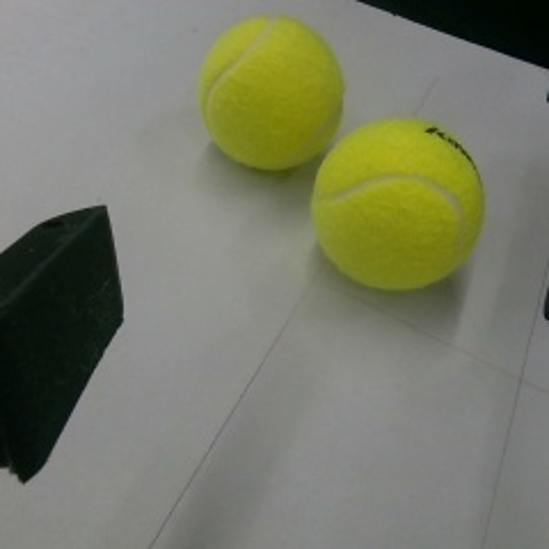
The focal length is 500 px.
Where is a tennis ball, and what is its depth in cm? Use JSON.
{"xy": [271, 85], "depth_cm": 19.7}
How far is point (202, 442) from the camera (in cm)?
16.6
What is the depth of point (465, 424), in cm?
18.3
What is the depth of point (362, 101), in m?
0.295
